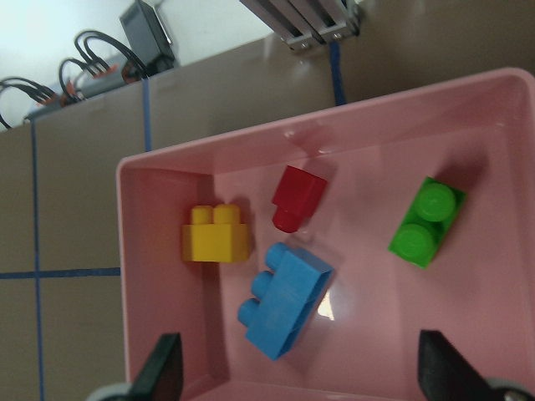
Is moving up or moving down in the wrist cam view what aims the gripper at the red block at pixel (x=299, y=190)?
Up, in its own frame.
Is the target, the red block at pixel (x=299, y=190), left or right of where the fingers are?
Easy: right.
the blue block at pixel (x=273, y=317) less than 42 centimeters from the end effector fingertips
yes
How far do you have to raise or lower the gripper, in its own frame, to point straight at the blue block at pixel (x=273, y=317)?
You'd move 6.5 centimeters down.
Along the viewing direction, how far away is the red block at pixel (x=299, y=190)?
Close to 35.1 centimeters.
